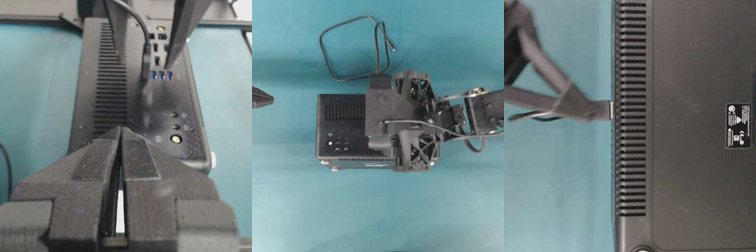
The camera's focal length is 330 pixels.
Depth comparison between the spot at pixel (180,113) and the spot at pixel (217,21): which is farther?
the spot at pixel (217,21)
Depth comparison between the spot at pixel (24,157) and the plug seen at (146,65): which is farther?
the spot at pixel (24,157)
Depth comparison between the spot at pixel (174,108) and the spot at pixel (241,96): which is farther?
the spot at pixel (241,96)
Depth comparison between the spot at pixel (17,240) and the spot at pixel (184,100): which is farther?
the spot at pixel (184,100)
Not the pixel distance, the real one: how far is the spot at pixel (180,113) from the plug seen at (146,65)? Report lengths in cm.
~5.8 cm
